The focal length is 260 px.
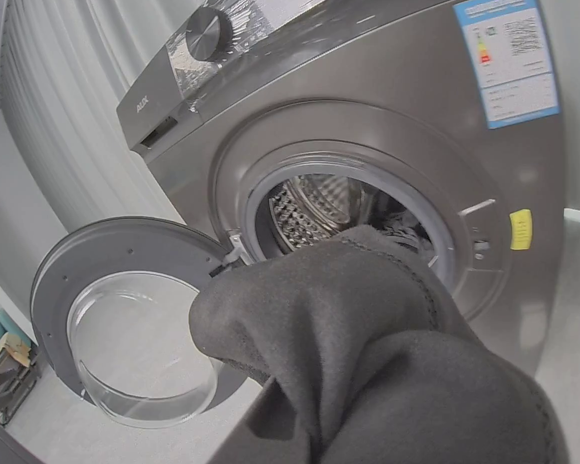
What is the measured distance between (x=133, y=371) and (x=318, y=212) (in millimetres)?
580

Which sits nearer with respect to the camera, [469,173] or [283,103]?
[469,173]

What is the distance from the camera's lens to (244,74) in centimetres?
25.1

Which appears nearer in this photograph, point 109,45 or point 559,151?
point 559,151

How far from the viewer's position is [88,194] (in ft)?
6.400

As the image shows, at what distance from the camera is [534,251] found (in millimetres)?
223

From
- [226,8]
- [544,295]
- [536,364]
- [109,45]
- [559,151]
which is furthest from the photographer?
[109,45]

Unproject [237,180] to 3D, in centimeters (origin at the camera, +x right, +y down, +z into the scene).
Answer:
(-7.9, -7.5, 38.1)

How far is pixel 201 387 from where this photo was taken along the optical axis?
0.516m

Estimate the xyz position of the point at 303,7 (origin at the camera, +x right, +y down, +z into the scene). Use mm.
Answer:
(7, -194, 177)

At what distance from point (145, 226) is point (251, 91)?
0.282 metres

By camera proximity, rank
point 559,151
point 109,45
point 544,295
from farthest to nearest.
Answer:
point 109,45
point 544,295
point 559,151

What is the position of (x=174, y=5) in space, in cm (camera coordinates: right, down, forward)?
(-45.1, -79.8, 70.1)

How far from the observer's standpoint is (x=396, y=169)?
259 mm

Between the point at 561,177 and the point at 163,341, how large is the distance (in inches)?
25.02

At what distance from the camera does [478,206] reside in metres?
0.235

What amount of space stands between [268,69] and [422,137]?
0.170 meters

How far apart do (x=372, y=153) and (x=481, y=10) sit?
6.77 inches

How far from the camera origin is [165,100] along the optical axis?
323mm

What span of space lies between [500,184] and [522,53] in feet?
0.416

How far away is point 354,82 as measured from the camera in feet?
0.692

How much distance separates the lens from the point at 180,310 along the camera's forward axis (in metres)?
0.456

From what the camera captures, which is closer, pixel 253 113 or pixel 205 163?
pixel 253 113
